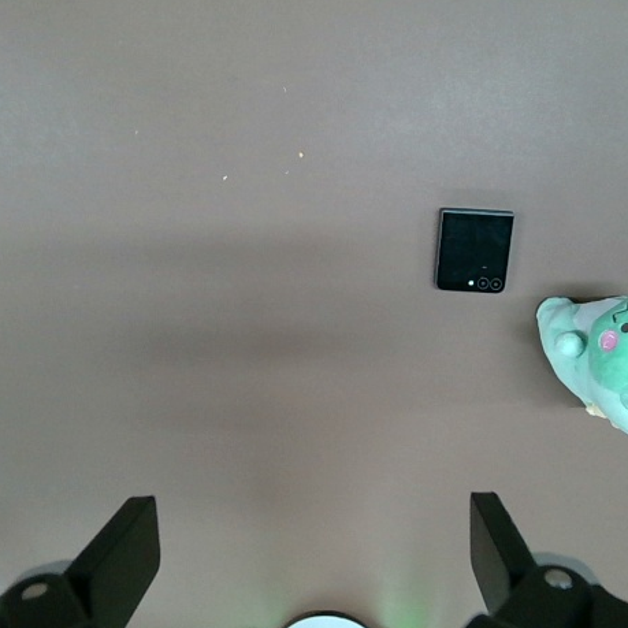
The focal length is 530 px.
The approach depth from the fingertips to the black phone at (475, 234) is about 378 mm.
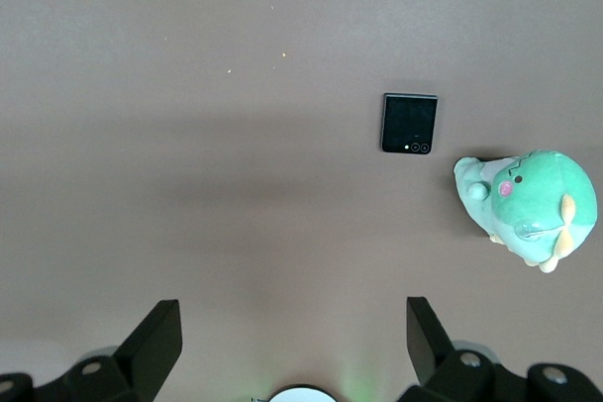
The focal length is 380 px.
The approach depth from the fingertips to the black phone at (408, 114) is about 382 mm.
